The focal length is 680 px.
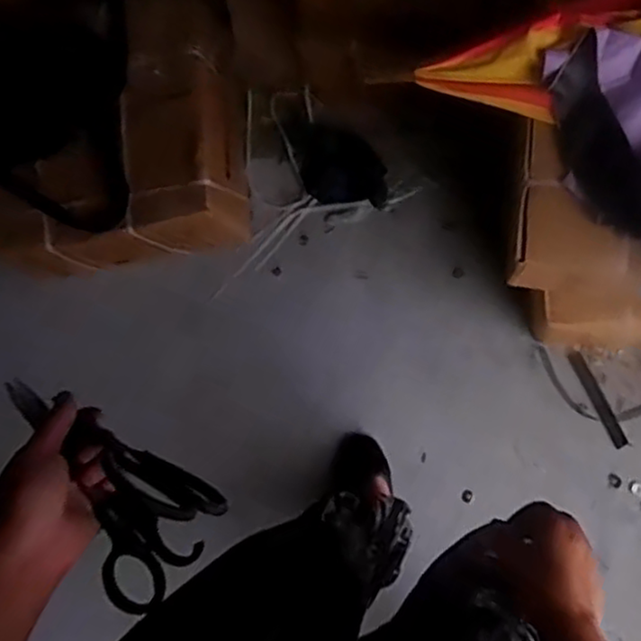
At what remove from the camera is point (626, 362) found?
1.354 m

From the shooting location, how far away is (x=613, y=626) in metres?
1.280

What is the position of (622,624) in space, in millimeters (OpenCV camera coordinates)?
(550, 543, 1277)

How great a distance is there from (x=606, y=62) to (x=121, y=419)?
1141 mm

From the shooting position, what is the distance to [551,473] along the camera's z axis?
52.53 inches

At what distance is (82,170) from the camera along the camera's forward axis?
1.387m

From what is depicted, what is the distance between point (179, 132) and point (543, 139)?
698 mm

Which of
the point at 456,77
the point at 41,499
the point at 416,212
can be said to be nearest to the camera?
the point at 41,499

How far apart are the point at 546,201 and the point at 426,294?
0.557 meters

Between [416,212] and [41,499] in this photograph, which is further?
[416,212]

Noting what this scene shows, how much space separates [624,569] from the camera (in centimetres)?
129.2

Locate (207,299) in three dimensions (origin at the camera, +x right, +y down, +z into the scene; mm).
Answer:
(-231, -51, 1498)

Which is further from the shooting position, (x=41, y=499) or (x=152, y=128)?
(x=152, y=128)

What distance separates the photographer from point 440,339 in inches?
56.46

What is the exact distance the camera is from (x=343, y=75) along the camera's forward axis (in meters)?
1.422

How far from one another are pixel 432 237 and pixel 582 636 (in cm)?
104.0

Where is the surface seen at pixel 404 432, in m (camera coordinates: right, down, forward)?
(0.174, 0.220, 1.420)

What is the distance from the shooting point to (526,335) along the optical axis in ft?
4.534

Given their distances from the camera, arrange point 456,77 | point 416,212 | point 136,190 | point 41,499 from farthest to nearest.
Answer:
point 416,212
point 136,190
point 456,77
point 41,499

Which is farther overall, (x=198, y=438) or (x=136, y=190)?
(x=198, y=438)

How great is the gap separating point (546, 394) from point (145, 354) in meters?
0.822

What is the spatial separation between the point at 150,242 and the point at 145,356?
11.37 inches

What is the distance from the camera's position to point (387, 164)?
57.64 inches
